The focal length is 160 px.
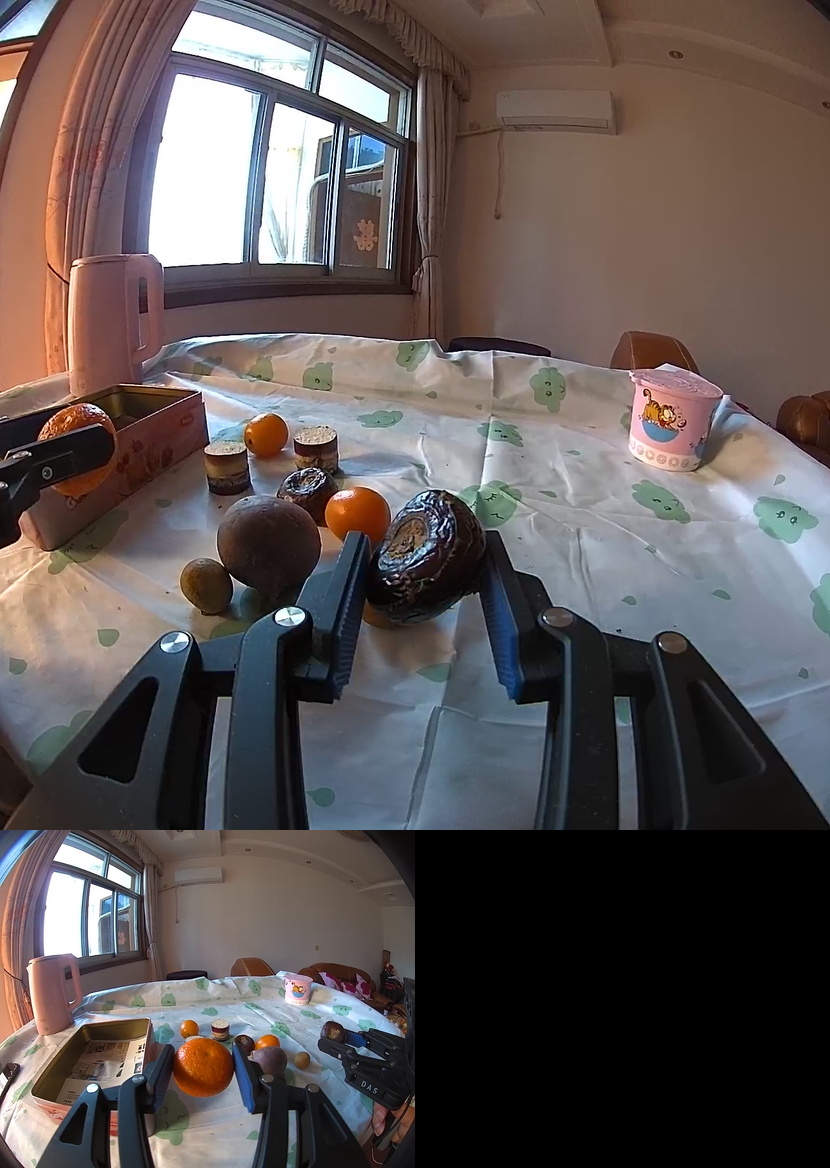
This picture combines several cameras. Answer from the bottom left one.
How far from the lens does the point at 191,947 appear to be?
248.6cm

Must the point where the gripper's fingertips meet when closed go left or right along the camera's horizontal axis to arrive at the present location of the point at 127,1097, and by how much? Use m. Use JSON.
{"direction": "left", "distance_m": 0.035}

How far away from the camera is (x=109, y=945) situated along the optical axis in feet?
5.14

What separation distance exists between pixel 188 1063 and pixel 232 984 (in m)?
0.44

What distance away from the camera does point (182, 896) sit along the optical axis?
218.3cm

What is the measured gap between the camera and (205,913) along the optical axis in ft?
7.42

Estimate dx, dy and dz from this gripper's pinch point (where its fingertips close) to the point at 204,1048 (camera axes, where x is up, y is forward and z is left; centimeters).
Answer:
(0.7, -2.3, -0.1)

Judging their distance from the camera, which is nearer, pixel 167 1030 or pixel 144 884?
pixel 167 1030

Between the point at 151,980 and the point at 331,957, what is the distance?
10.731 ft

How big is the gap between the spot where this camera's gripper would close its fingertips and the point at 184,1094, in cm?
8.1

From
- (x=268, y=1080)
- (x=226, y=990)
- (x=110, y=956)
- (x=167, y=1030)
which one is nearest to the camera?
(x=268, y=1080)

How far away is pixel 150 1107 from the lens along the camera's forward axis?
6.1cm

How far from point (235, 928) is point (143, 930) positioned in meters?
1.46

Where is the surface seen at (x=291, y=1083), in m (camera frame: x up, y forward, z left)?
(-0.099, 0.168, -0.116)

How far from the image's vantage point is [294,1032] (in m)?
0.29

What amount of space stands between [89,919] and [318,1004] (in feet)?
6.29

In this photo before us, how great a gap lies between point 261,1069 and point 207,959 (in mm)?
2580

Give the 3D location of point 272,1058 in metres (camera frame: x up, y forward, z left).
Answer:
(-0.059, 0.168, -0.081)

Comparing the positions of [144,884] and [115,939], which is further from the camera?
[144,884]

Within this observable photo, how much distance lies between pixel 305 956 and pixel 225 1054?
9.668 feet

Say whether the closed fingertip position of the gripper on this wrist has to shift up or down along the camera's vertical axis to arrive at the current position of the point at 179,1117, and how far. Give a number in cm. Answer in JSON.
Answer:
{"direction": "down", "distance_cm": 8.0}

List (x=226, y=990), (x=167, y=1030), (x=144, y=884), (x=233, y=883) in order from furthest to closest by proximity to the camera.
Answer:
(x=233, y=883) → (x=144, y=884) → (x=226, y=990) → (x=167, y=1030)

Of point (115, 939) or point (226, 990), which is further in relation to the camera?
point (115, 939)

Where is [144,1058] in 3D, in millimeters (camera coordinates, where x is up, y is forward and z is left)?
(-58, 169, 67)

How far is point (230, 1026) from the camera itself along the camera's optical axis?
0.33m

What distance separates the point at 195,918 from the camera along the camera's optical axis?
230.7cm

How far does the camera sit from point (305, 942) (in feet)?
7.12
